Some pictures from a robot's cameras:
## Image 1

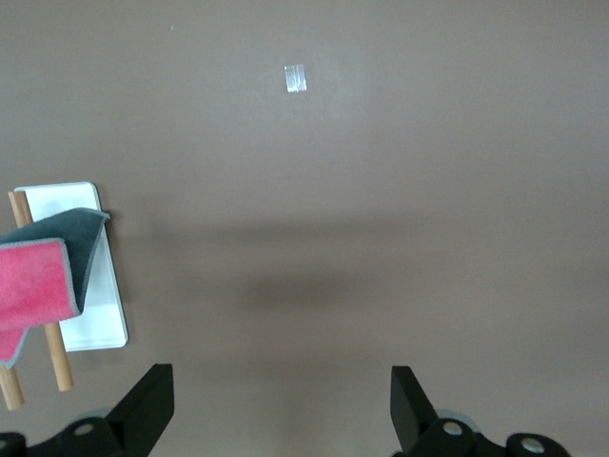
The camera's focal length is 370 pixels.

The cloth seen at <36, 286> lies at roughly 16 inches from the camera.
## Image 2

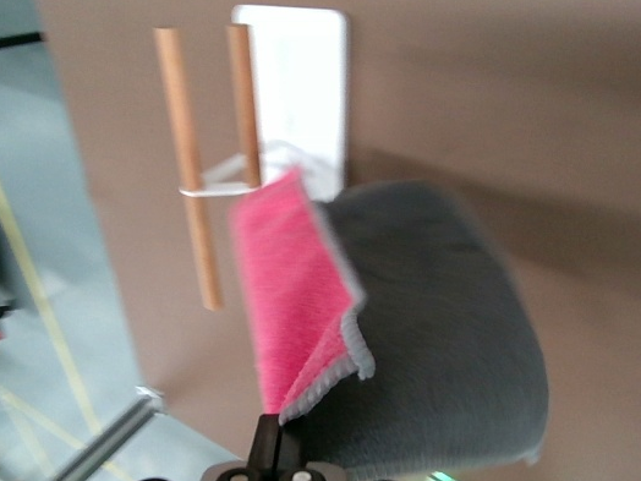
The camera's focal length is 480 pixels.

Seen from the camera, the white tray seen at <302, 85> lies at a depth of 17 inches.
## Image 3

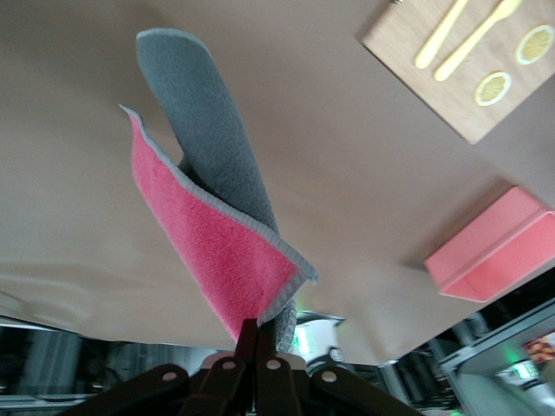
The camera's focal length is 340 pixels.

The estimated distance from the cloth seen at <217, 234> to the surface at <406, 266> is 33 inches.
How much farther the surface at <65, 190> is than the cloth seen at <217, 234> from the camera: 14 inches.
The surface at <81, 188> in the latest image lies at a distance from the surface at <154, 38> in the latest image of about 16 inches.
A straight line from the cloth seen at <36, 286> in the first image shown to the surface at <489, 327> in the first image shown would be 23 inches long.
